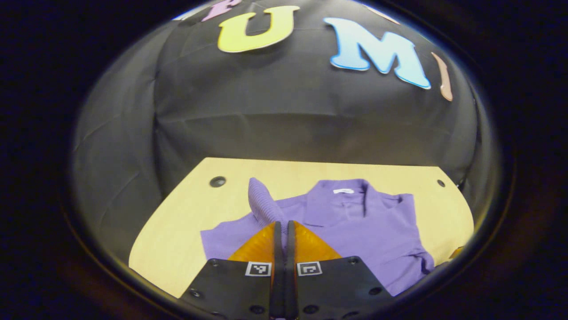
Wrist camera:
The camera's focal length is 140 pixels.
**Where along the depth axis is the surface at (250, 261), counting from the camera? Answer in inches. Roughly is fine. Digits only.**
3

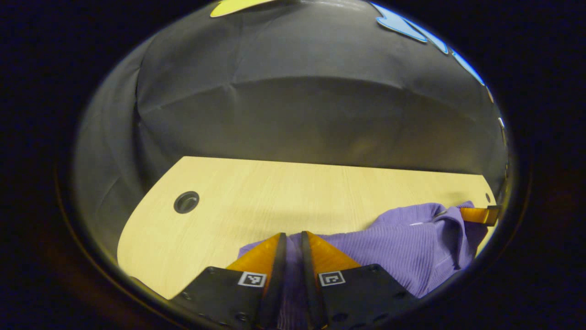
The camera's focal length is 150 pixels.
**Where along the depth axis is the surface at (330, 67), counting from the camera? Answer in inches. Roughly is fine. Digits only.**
7

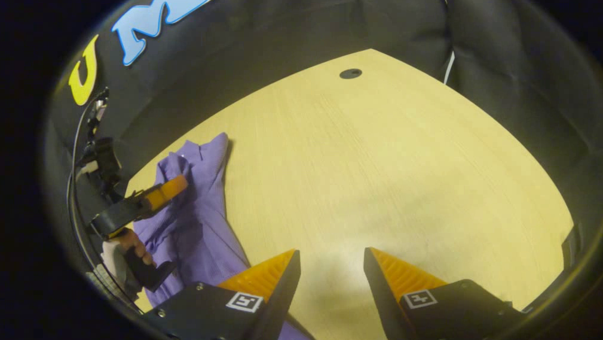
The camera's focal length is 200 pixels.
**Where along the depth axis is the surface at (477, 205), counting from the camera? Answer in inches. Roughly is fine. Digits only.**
6

